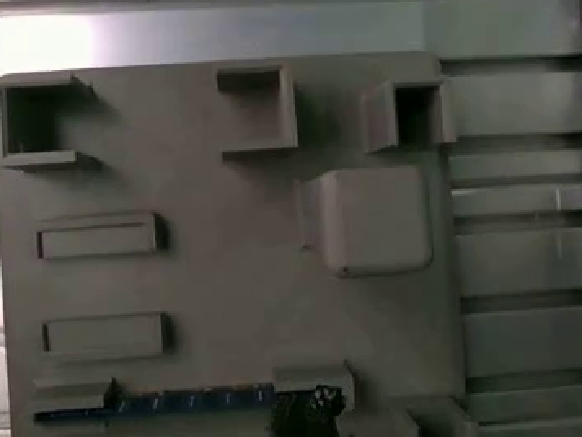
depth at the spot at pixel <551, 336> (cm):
33
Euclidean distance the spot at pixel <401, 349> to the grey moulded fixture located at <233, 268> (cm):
9
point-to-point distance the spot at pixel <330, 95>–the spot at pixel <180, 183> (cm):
8
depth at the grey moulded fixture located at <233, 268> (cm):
31
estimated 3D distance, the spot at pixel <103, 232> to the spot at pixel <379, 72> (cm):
15
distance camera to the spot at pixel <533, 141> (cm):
33
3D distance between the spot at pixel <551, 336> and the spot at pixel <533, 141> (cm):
10
